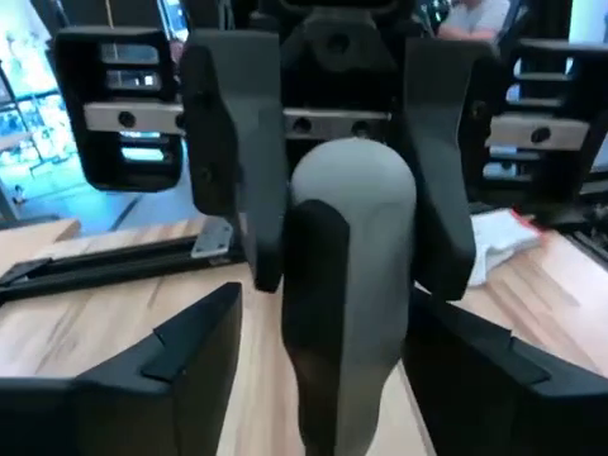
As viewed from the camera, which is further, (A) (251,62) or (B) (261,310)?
(B) (261,310)

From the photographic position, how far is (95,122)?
0.456ft

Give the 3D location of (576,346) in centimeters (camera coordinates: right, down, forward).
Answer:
(22.1, 9.6, 34.2)

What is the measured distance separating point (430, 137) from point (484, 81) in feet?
0.133

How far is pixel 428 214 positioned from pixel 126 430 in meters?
0.066

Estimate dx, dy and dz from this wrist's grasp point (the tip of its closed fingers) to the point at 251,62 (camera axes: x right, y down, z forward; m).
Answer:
(-0.019, -0.067, 0.006)

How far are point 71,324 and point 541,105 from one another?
520 millimetres

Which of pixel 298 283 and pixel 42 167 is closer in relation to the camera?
pixel 298 283

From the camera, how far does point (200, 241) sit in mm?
581

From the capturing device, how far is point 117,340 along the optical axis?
0.442 metres

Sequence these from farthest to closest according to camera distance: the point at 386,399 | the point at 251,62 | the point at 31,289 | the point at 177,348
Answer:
1. the point at 31,289
2. the point at 386,399
3. the point at 251,62
4. the point at 177,348

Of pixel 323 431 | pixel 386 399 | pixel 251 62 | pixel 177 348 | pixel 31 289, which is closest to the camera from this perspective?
pixel 177 348

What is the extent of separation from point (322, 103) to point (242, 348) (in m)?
0.311

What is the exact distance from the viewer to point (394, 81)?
0.448 feet

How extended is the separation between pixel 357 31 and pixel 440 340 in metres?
0.100

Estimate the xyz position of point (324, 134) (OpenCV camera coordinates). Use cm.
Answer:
(0.7, -3.2, 14.0)

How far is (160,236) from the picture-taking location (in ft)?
2.144

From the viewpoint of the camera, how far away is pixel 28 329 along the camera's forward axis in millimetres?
486

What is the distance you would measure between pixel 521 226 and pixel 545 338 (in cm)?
17.0

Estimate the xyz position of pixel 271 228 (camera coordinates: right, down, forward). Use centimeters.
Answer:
(-0.6, 0.0, 8.0)

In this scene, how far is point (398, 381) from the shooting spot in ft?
1.108

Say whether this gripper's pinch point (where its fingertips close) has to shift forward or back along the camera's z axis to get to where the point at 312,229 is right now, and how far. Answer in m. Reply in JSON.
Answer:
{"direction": "back", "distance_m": 0.029}

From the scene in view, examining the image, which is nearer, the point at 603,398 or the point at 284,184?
the point at 603,398

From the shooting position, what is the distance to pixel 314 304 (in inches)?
3.30

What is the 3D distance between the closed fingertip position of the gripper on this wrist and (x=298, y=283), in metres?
0.027

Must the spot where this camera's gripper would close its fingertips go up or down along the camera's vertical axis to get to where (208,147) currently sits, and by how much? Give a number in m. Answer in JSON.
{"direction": "up", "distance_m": 0.045}

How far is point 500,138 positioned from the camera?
142mm
